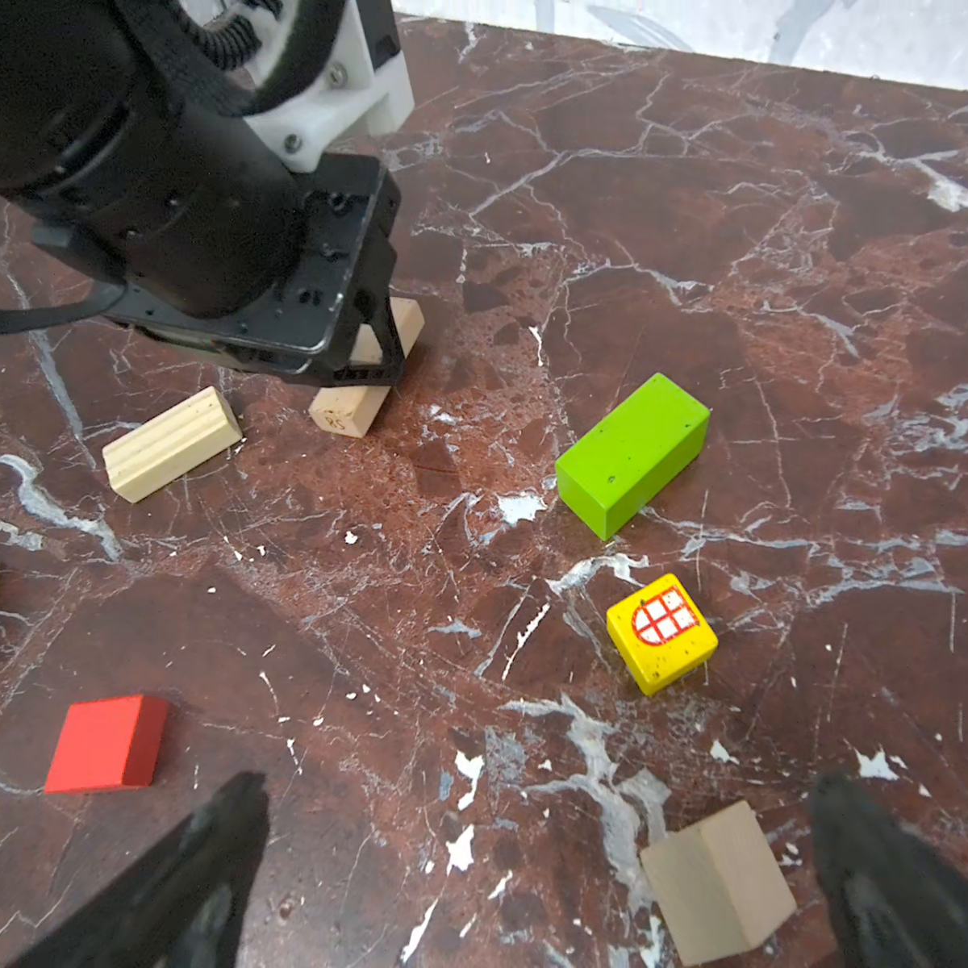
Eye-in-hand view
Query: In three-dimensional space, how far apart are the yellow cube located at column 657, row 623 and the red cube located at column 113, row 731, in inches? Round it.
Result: Approx. 8 in
